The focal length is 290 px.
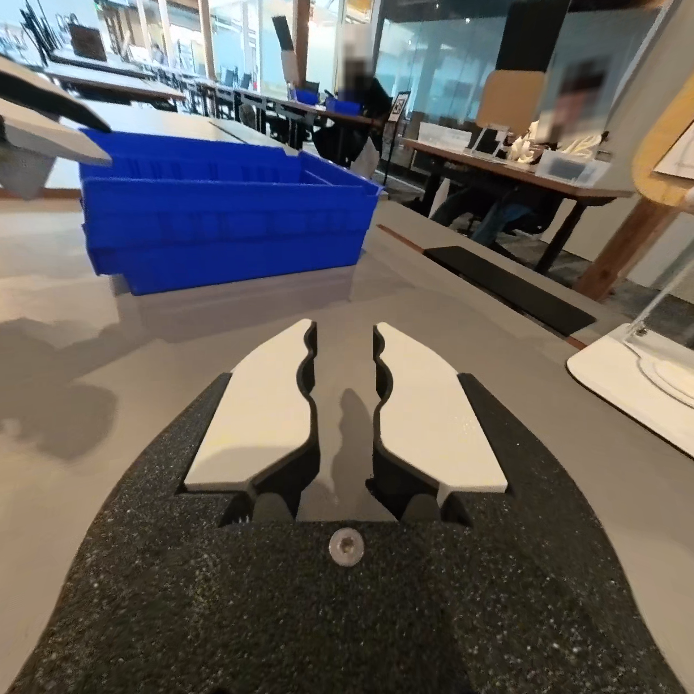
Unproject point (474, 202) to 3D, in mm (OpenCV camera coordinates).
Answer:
(899, -1019, 2055)

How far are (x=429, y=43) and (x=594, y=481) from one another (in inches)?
224.91

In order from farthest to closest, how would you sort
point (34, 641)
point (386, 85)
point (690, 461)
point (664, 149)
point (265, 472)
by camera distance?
point (386, 85), point (664, 149), point (690, 461), point (34, 641), point (265, 472)

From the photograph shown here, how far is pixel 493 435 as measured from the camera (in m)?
0.073

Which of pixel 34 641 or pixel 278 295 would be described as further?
pixel 278 295

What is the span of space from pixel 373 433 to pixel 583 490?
0.476ft

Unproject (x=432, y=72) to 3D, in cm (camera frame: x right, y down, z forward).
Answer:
(117.5, -379.6, 402.1)

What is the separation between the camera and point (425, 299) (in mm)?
367

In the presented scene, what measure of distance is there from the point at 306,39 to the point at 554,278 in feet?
14.864

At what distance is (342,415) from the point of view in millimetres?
210

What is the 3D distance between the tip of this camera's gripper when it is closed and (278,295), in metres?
0.195

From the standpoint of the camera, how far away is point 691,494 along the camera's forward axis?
20.7 cm

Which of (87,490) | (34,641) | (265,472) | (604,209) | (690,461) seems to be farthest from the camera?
(604,209)

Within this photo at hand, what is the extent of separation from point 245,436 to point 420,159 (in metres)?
2.330

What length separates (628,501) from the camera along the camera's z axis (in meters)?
0.195

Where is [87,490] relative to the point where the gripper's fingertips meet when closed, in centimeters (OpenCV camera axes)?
(-13.2, 8.3, 0.6)

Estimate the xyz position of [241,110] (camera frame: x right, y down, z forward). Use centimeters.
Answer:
(-158.6, -356.7, 438.3)

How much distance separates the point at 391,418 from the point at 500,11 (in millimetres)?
5203

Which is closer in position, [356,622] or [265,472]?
[356,622]

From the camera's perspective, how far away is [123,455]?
0.539 feet

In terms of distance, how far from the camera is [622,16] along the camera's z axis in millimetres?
2548

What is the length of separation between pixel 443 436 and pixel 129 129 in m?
1.197

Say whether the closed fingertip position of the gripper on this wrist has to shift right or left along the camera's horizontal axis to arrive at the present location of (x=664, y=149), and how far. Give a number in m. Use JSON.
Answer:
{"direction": "right", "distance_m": 0.296}

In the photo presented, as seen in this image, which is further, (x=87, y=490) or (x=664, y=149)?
(x=664, y=149)

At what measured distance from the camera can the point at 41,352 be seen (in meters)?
0.208

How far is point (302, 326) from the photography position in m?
0.118

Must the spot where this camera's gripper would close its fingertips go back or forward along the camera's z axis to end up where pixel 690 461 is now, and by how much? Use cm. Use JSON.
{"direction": "forward", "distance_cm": 8.8}
